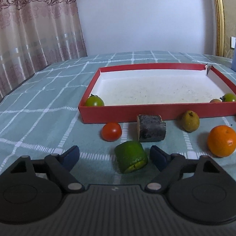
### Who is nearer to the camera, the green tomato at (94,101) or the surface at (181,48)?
The green tomato at (94,101) is closer.

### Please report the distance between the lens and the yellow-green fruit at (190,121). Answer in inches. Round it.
Somewhere near 7 in.

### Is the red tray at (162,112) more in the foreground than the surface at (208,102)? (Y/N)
Y

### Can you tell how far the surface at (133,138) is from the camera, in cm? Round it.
18 cm.

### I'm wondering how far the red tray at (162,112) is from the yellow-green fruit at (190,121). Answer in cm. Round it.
About 4 cm.

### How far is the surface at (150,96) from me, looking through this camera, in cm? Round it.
Somewhere near 26 cm.

